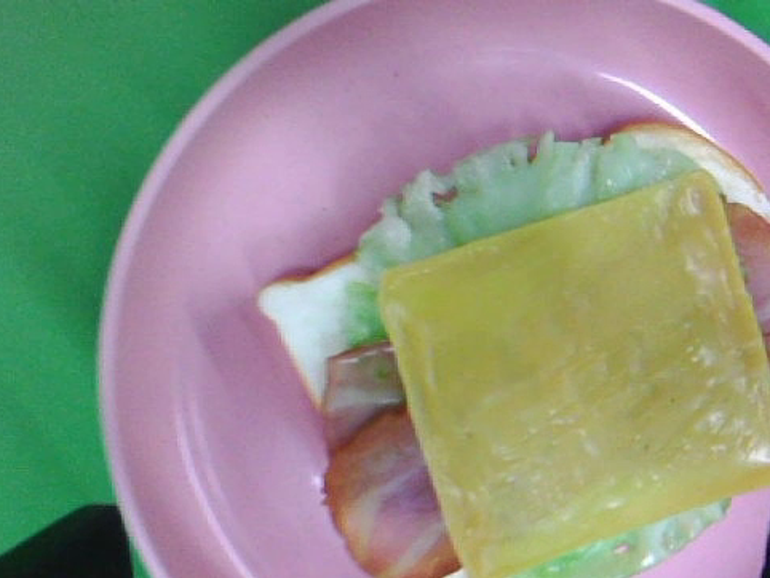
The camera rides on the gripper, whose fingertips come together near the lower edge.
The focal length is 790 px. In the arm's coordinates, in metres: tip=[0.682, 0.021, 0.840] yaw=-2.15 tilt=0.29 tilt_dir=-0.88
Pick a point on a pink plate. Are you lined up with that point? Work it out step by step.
Pink plate: at (366, 95)
Where the gripper would land: (418, 460)
Offset right in the picture ≈ -0.013 m
Offset up in the picture ≈ 0.089 m
Picture right, in the arm's axes = (cos(yaw), sin(yaw)) = (cos(-2.15), sin(-2.15)) = (-0.547, -0.837)
Picture up, in the arm's axes = (-sin(yaw), cos(yaw)) = (0.837, -0.547)
Move = offset right × picture right + offset up × picture up = -0.013 × (-0.547, -0.837) + 0.089 × (0.837, -0.547) = (0.082, -0.038) m
New position = tip + move = (0.682, 0.021) + (0.082, -0.038) = (0.764, -0.017) m
Length of the move = √(0.082² + (-0.038)²) = 0.090 m
Lined up (within 0.02 m)? 0.090 ≥ 0.02, so no
